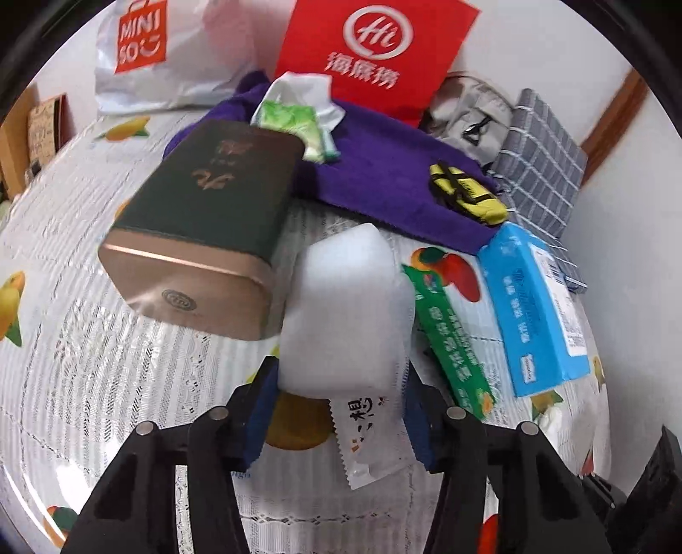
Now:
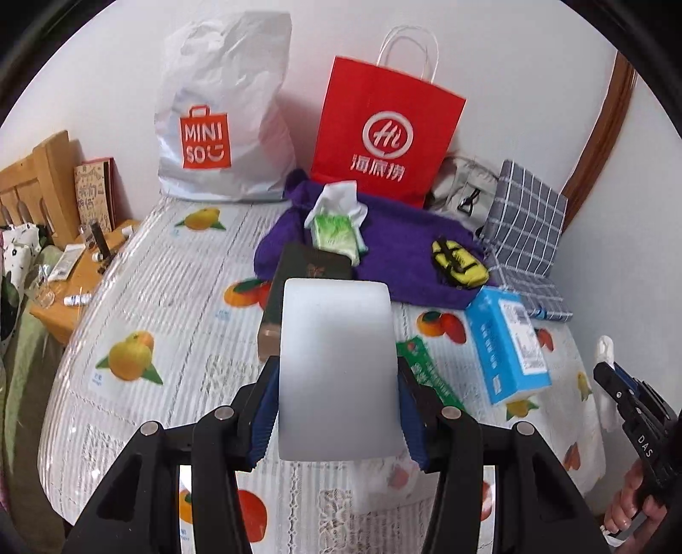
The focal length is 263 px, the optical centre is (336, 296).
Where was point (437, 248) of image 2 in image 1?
[438, 171]
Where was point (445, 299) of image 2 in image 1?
[450, 232]
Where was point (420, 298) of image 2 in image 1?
[413, 224]
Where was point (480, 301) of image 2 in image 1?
[502, 241]
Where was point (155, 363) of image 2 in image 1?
[20, 314]
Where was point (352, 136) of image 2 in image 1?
[330, 31]
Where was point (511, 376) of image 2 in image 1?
[553, 355]
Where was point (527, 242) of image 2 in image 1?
[543, 191]
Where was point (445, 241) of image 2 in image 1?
[448, 166]
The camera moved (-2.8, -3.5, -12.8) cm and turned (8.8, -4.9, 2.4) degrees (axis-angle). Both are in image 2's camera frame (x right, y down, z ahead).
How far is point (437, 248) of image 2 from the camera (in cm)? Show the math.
Match in image 1: (438, 171)
Lens distortion: too large to triangulate
Depth by eye ≈ 42.1 cm
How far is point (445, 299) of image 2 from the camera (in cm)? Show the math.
Match in image 1: (450, 232)
Lens distortion: too large to triangulate
Depth by eye ≈ 34.5 cm
